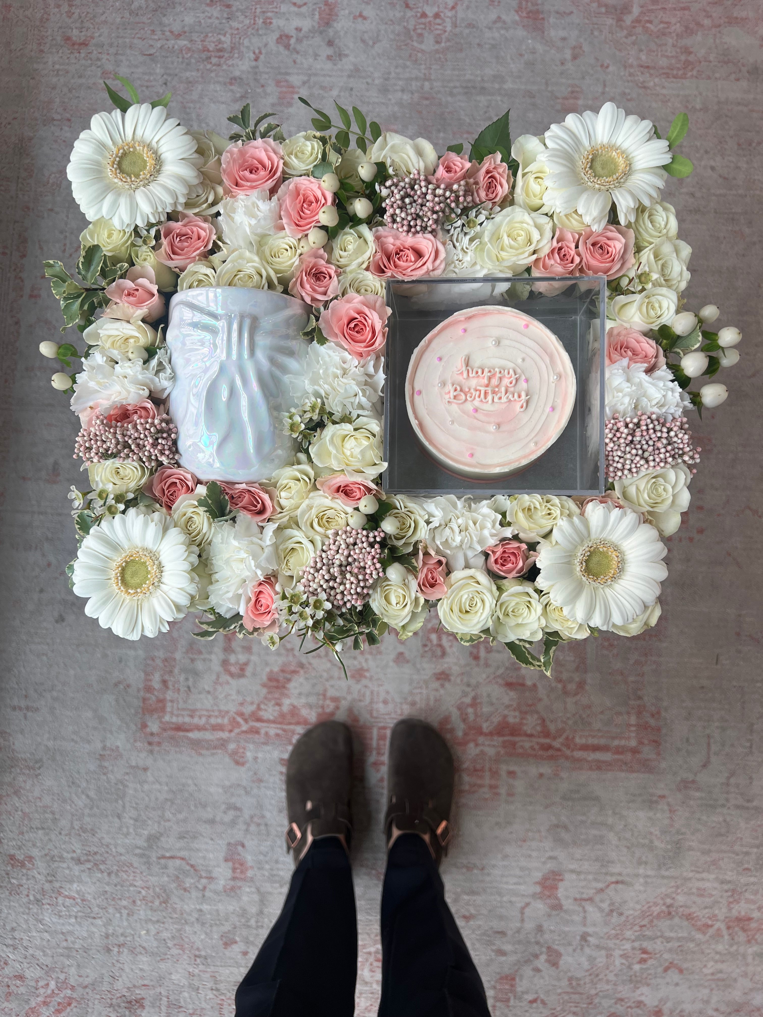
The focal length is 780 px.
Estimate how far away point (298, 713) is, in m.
0.801
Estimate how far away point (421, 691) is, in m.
0.800
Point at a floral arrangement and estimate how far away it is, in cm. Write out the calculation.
Pixel: (336, 424)
Endpoints: (41, 348), (722, 389)
Apparent span = √((722 − 41)² + (389 − 348)²) = 682 px
Real span ≈ 48.2 cm
Depth = focal length × real span ÷ apparent span = 780 × 48.2 ÷ 682 = 55.1 cm
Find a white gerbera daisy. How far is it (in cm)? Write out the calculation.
Pixel: (133, 166)
Endpoints: (71, 189), (195, 142)
Apparent span = √((195 − 71)² + (189 − 142)²) = 133 px
Real span ≈ 9.4 cm
Depth = focal length × real span ÷ apparent span = 780 × 9.4 ÷ 133 = 55.1 cm
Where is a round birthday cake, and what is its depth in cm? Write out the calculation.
Pixel: (488, 392)
Endpoints: (443, 467), (533, 318)
Apparent span = √((533 − 443)² + (467 − 318)²) = 174 px
Real span ≈ 12.3 cm
Depth = focal length × real span ÷ apparent span = 780 × 12.3 ÷ 174 = 55.1 cm
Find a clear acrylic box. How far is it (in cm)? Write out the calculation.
Pixel: (573, 335)
Endpoints: (386, 390), (603, 377)
Apparent span = √((603 − 386)² + (390 − 377)²) = 217 px
Real span ≈ 15.7 cm
Depth = focal length × real span ÷ apparent span = 780 × 15.7 ÷ 217 = 56.4 cm
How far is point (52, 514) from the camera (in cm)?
81.7
